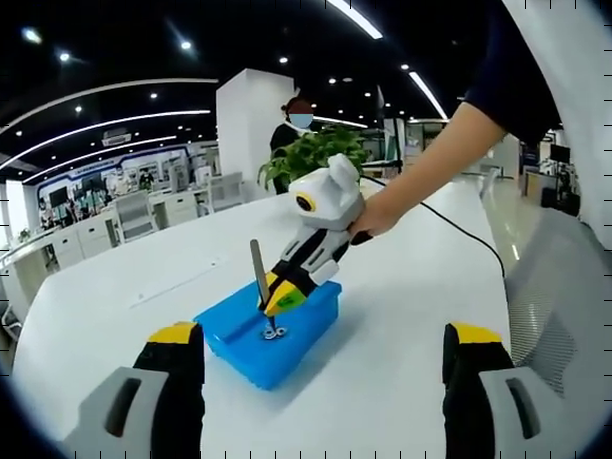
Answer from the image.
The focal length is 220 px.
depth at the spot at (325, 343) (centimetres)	25.2
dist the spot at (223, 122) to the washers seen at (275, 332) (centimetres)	397.3
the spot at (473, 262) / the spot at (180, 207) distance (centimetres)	274.2
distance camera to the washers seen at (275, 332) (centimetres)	26.9
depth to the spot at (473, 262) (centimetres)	36.7
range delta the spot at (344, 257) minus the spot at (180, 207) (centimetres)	-188.5
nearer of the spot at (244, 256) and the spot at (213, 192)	spot at (244, 256)
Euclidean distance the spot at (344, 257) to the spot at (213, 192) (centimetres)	243.1
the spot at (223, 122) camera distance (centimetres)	338.7
